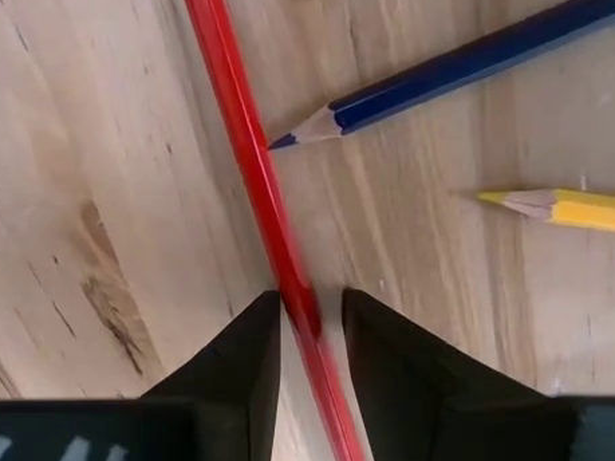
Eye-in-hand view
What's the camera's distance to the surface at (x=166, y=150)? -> roughly 3.9 inches
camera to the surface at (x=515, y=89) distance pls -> roughly 3.7 inches
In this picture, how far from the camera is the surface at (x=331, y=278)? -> roughly 4.3 inches
